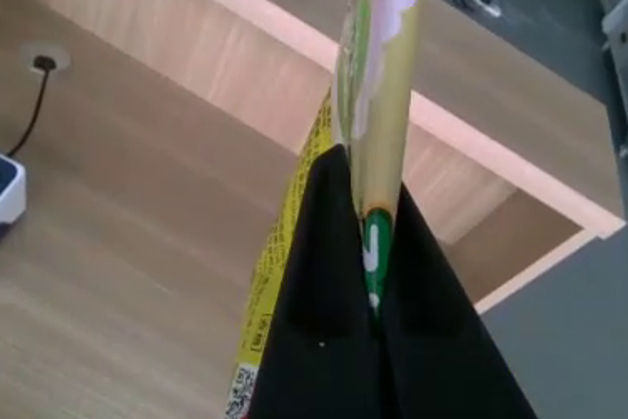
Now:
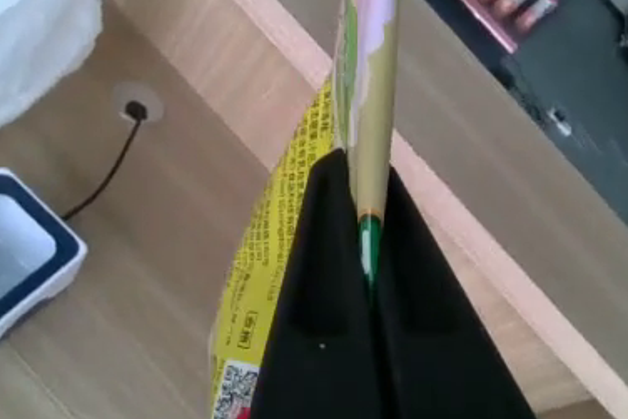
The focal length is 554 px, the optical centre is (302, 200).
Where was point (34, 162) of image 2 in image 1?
out of view
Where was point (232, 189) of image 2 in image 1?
[152, 108]
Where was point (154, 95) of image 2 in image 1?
[59, 48]
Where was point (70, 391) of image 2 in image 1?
[51, 293]
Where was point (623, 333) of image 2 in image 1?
[489, 108]
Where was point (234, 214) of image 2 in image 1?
[159, 128]
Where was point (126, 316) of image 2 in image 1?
[82, 227]
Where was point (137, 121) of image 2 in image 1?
[46, 71]
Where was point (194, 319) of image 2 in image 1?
[145, 218]
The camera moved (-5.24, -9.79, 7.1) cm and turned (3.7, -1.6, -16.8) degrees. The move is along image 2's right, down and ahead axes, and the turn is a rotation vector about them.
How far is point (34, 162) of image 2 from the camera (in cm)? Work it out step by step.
Same point in image 1: out of view, so can't triangulate
Depth ≈ 48.4 cm
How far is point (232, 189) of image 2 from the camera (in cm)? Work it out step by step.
Same point in image 1: (152, 108)
Lens distortion: small
Corrected for the turn = (152, 108) rotated by (-3.7, 1.6, 16.8) degrees = (197, 108)
Shift in y = 108 - 189 = -81 px
Pixels from centre = 108 - 200 = -92 px
Depth = (focal length * move down - pixels from centre * move ahead) / shift = (554 * (-9.79) - (-92) * 7.1) / (-81) = (-5423.66 - (-653.2)) / (-81) = -4770.46 / (-81) = 58.9 cm
